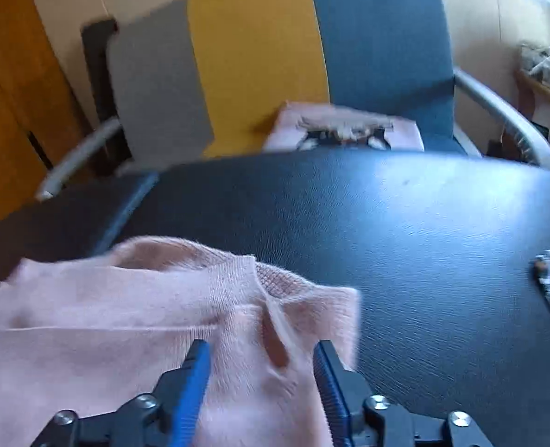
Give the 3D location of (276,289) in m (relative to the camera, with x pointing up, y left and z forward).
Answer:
(-0.043, -0.001, 0.184)

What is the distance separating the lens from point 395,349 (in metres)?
0.160

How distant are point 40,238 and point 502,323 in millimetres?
629

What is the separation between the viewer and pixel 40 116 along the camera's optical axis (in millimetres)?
933

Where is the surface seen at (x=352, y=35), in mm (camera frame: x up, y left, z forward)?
(553, -225, 678)

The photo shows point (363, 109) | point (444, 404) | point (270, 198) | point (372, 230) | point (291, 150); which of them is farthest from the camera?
point (363, 109)

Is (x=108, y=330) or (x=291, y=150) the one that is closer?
(x=108, y=330)

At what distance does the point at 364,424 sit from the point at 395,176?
0.914ft

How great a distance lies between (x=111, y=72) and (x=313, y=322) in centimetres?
112.5

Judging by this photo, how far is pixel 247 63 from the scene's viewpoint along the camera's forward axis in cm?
77.7

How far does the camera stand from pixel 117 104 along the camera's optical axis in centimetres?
90.5

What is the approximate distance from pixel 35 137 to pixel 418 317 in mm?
1472

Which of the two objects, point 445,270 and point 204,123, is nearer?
point 445,270

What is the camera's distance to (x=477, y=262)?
195 millimetres

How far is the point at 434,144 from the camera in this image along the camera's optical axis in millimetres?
714

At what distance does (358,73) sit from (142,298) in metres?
0.815

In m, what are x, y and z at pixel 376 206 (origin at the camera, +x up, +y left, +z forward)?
(0.019, -0.097, 0.265)

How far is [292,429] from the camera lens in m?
0.111

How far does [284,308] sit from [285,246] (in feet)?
0.275

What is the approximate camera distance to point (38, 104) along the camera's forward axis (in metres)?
0.914

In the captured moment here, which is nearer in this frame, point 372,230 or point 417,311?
point 417,311

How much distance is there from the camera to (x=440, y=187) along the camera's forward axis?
0.271m

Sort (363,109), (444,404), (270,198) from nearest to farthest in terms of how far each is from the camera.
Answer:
(444,404) → (270,198) → (363,109)
